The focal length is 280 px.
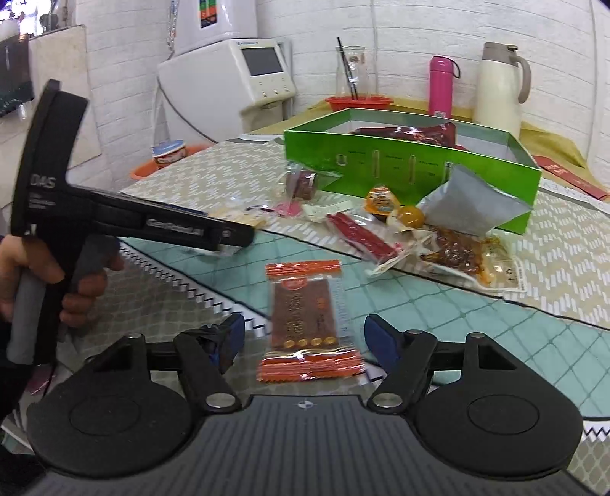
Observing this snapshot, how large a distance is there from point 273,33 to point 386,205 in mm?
897

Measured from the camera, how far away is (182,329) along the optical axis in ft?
0.564

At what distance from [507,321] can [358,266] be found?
12.0cm

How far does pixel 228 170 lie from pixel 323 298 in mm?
311

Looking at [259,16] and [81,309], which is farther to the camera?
[259,16]

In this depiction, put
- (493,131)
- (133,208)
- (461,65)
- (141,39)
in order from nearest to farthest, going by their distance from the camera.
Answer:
1. (133,208)
2. (493,131)
3. (461,65)
4. (141,39)

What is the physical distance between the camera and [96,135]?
768 millimetres

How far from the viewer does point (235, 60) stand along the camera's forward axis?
0.659 metres

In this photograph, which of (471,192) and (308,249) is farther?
(308,249)

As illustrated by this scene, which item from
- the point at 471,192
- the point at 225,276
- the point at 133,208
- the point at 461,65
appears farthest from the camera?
the point at 461,65

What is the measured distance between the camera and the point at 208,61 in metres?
0.696

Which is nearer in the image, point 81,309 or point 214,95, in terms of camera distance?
point 81,309

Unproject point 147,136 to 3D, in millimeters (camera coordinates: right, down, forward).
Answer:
(-644, -455, 960)

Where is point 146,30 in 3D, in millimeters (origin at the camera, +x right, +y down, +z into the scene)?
(-635, -864, 742)

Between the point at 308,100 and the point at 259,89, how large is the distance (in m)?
0.215

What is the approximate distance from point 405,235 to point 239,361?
6.72 inches

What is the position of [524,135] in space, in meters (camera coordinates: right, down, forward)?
(0.586, -0.303, 0.554)

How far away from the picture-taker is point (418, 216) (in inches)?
9.32

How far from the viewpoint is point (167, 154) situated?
74.1 cm

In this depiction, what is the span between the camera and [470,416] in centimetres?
4.5

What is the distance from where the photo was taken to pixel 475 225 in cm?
20.8

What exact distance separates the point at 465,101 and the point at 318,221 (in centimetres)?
67.9

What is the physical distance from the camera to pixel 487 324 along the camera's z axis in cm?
15.5
